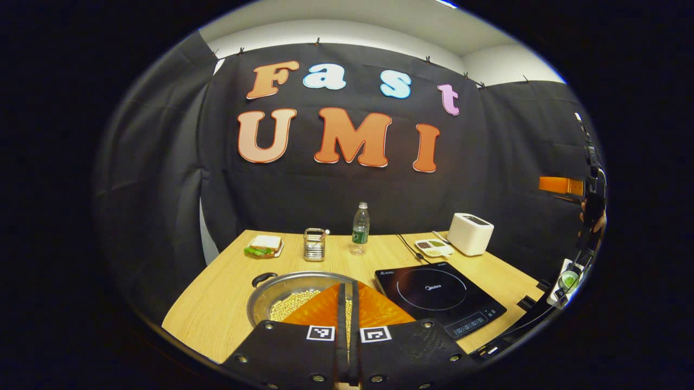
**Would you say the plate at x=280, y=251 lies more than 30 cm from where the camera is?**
yes

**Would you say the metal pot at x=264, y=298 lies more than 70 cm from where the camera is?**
no

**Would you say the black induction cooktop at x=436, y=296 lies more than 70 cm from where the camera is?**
no

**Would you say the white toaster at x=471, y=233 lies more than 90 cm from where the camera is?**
no

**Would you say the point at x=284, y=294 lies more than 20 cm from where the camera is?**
yes

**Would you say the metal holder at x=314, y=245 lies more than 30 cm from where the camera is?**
yes

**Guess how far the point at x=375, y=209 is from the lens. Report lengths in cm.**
approx. 94.2 cm

